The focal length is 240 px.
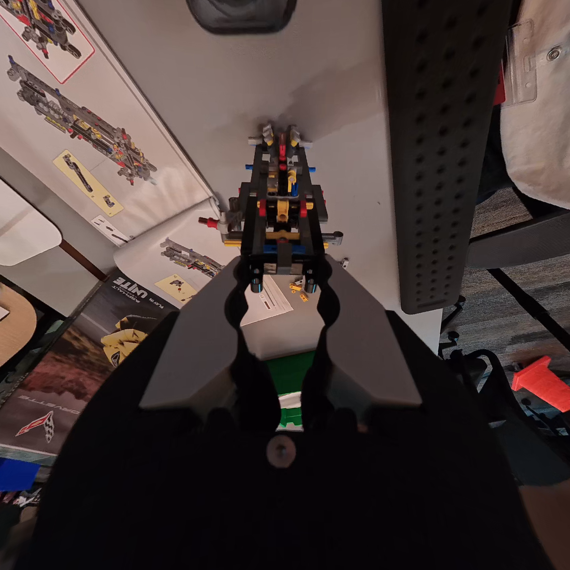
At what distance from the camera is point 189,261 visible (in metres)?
0.396

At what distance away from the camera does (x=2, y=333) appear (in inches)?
11.48

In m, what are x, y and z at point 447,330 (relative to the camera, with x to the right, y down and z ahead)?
(1.136, 0.319, 1.672)

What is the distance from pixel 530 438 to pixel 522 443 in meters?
0.059

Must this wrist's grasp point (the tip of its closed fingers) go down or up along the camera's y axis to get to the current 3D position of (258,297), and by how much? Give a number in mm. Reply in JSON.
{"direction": "down", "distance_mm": 39}

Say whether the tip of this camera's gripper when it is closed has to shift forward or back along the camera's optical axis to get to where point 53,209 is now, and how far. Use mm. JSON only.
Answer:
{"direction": "forward", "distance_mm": 197}

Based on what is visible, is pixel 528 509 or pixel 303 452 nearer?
pixel 303 452

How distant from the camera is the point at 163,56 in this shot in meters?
0.238

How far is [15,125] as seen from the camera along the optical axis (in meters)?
0.275

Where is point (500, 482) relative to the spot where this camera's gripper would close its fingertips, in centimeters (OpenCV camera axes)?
(4.4, 5.5, -10.4)

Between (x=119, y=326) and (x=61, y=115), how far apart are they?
0.280m

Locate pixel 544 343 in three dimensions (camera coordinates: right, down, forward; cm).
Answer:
(192.3, 43.7, 177.3)

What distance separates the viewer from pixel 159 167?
305mm

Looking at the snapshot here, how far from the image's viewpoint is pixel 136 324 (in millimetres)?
404

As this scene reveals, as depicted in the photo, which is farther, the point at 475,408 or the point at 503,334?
the point at 503,334

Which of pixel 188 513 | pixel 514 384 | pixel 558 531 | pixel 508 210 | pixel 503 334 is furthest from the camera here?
pixel 514 384

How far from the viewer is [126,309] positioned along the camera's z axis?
0.400 meters

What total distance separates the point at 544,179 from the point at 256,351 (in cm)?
59.2

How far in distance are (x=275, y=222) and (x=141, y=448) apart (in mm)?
146

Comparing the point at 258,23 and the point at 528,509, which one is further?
the point at 528,509

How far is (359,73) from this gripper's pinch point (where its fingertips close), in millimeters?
236

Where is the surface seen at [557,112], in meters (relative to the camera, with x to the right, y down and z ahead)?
(0.290, -0.184, 0.255)

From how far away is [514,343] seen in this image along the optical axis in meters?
1.772

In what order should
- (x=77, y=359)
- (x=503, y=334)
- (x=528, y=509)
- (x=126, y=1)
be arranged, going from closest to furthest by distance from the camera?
(x=126, y=1) → (x=77, y=359) → (x=528, y=509) → (x=503, y=334)

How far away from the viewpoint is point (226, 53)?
0.236m

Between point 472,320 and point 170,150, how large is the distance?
195.3 cm

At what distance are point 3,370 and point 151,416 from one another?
1.702 metres
